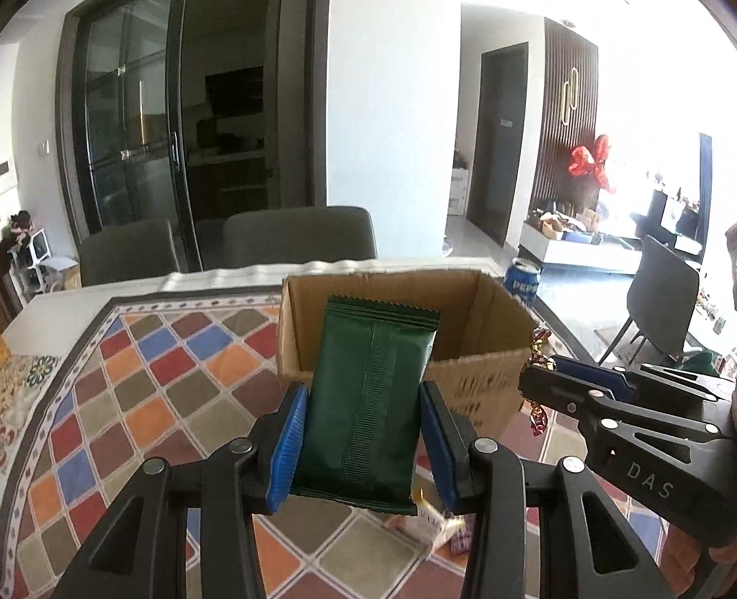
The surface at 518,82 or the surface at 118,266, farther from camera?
the surface at 518,82
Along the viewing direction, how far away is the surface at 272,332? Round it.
0.5 metres
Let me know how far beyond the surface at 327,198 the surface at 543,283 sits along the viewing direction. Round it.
0.9 metres
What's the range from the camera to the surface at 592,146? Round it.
1.9 metres
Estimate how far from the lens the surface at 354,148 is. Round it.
1.2 metres
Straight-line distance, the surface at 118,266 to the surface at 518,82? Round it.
3.3 metres
